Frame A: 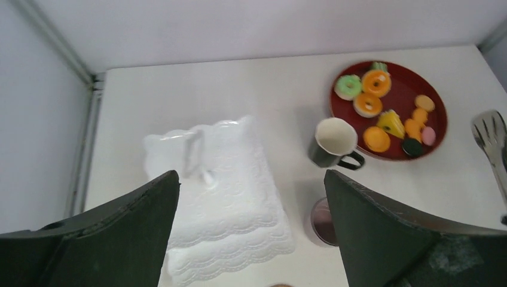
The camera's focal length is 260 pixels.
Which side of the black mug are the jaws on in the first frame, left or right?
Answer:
left
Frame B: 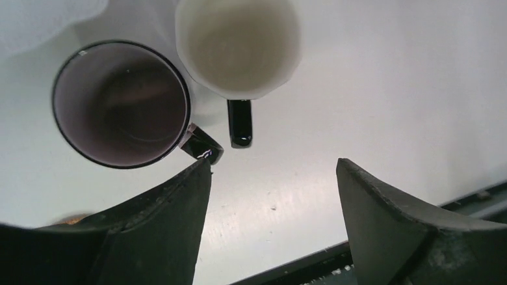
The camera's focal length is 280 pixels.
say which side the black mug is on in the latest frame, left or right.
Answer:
left
